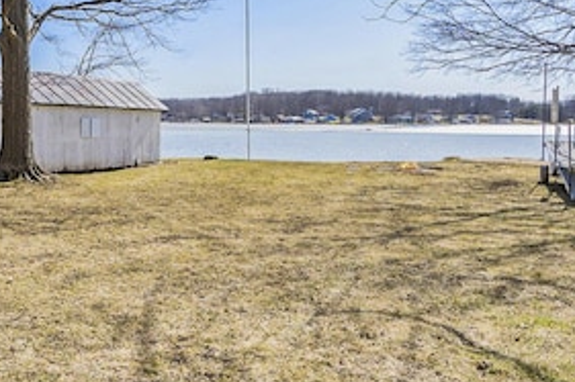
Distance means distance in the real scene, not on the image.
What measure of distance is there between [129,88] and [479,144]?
14992 mm

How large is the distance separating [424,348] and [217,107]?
96.1ft

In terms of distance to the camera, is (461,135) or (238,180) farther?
(461,135)

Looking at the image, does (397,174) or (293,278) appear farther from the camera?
(397,174)

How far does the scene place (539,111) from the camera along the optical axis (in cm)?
1708

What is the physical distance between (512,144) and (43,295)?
25276 millimetres

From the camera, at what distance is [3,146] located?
12410 mm

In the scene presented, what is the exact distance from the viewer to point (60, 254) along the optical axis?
20.6 ft

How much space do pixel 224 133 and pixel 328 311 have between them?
26.6m

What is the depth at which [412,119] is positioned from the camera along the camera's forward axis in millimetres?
31343

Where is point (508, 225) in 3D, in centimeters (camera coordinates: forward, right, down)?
(902, 282, 40)

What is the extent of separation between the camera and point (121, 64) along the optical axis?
21507 mm

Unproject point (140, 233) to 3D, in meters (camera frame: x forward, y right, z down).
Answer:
(7.57, -1.82, 0.52)

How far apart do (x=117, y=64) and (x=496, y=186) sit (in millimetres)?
13728

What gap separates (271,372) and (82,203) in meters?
7.57

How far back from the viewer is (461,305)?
198 inches

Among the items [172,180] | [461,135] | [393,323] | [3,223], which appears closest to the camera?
[393,323]

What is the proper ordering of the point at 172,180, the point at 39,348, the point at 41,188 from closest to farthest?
1. the point at 39,348
2. the point at 41,188
3. the point at 172,180

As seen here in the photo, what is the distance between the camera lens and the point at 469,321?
4637mm

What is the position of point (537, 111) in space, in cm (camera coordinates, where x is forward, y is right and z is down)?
(1875, 676, -233)

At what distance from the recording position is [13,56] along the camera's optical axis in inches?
462

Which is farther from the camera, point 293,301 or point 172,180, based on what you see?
point 172,180

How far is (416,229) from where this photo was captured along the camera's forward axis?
8464 mm
